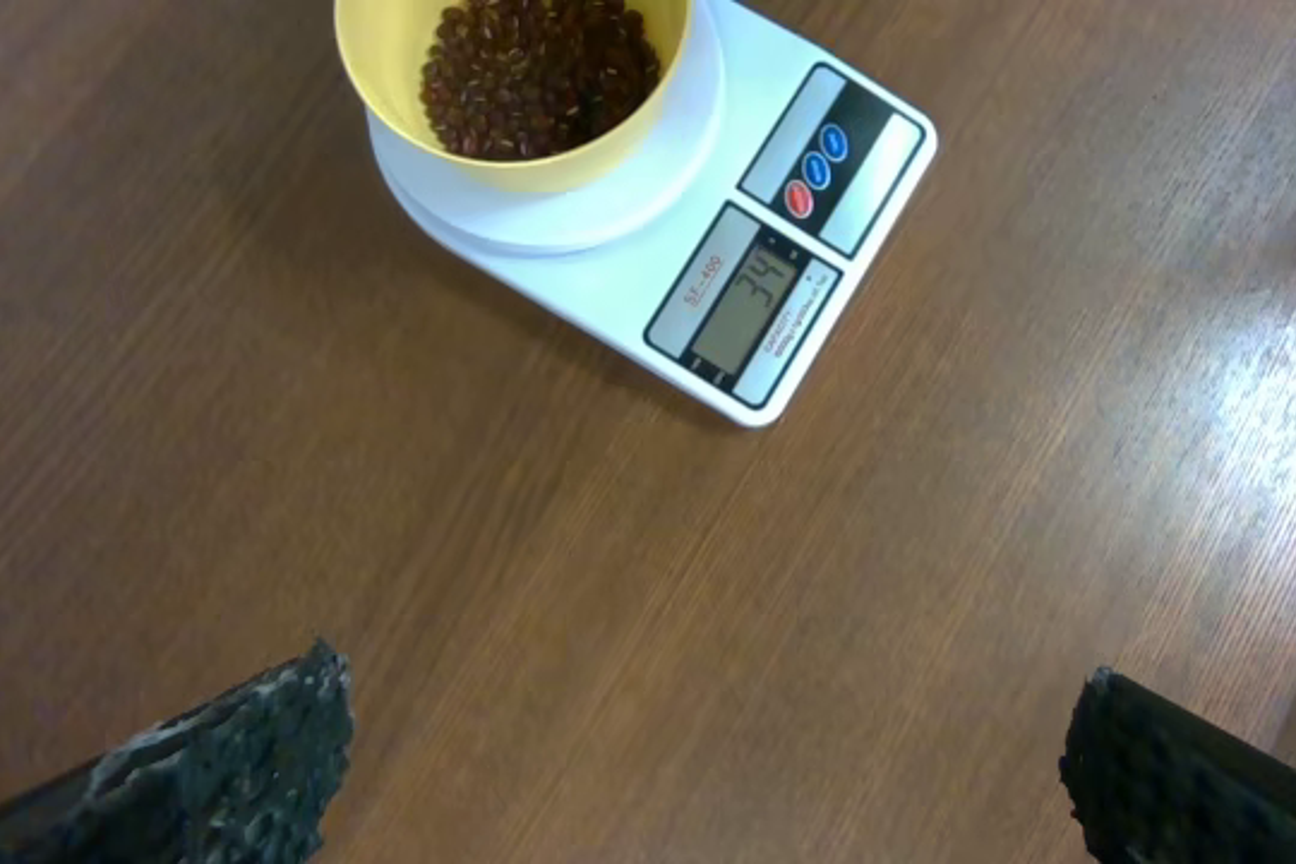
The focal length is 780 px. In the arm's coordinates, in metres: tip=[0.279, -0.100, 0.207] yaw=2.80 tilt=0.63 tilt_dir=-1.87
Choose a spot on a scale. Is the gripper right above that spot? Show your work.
Scale: pixel (702, 255)
Where the gripper would land: (731, 613)
Error right in the picture ≈ -0.013 m
Error up in the picture ≈ 0.141 m
Picture right, in the arm's axes = (cos(yaw), sin(yaw)) = (cos(2.80), sin(2.80)) = (-0.942, 0.335)
Picture up, in the arm's axes = (-sin(yaw), cos(yaw)) = (-0.335, -0.942)
Move = error right * picture right + error up * picture up = -0.013 * (-0.942, 0.335) + 0.141 * (-0.335, -0.942) = (-0.035, -0.137) m
New position = tip + move = (0.279, -0.100) + (-0.035, -0.137) = (0.244, -0.237) m
Length of the move = sqrt((-0.035)^2 + (-0.137)^2) = 0.141 m
Lined up (within 0.02 m)? 0.141 >= 0.02, so no
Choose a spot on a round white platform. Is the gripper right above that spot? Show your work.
Round white platform: pixel (562, 224)
Where the gripper would land: (731, 613)
Error right in the picture ≈ -0.066 m
Error up in the picture ≈ 0.147 m
Picture right, in the arm's axes = (cos(yaw), sin(yaw)) = (cos(2.80), sin(2.80)) = (-0.942, 0.335)
Picture up, in the arm's axes = (-sin(yaw), cos(yaw)) = (-0.335, -0.942)
Move = error right * picture right + error up * picture up = -0.066 * (-0.942, 0.335) + 0.147 * (-0.335, -0.942) = (0.013, -0.161) m
New position = tip + move = (0.279, -0.100) + (0.013, -0.161) = (0.292, -0.261) m
Length of the move = sqrt(0.013^2 + (-0.161)^2) = 0.162 m
Lined up (within 0.02 m)? 0.162 >= 0.02, so no
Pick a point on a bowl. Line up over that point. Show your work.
Bowl: pixel (375, 37)
Where the gripper would land: (731, 613)
Error right in the picture ≈ -0.126 m
Error up in the picture ≈ 0.199 m
Picture right, in the arm's axes = (cos(yaw), sin(yaw)) = (cos(2.80), sin(2.80)) = (-0.942, 0.335)
Picture up, in the arm's axes = (-sin(yaw), cos(yaw)) = (-0.335, -0.942)
Move = error right * picture right + error up * picture up = -0.126 * (-0.942, 0.335) + 0.199 * (-0.335, -0.942) = (0.052, -0.230) m
New position = tip + move = (0.279, -0.100) + (0.052, -0.230) = (0.331, -0.330) m
Length of the move = sqrt(0.052^2 + (-0.230)^2) = 0.236 m
Lined up to begin with (within 0.02 m)? 0.236 >= 0.02, so no
